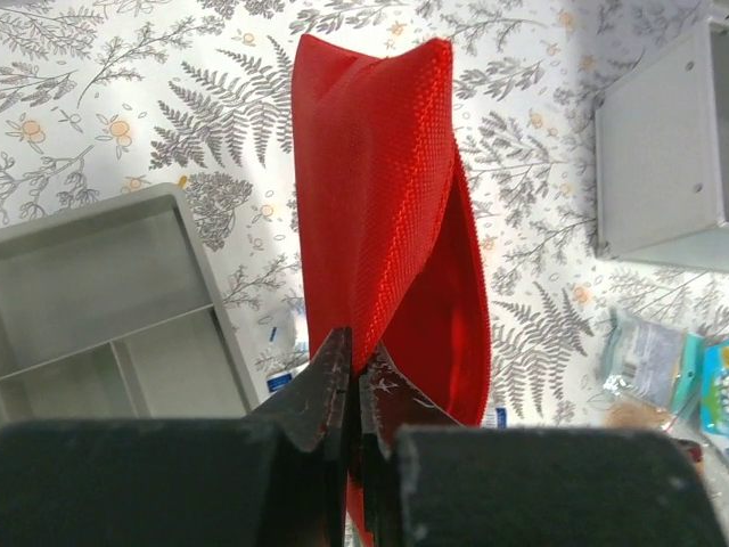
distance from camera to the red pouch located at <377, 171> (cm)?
10.8cm
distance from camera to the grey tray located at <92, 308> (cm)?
33.3cm
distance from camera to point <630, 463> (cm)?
3.2cm
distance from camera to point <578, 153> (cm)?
45.1cm
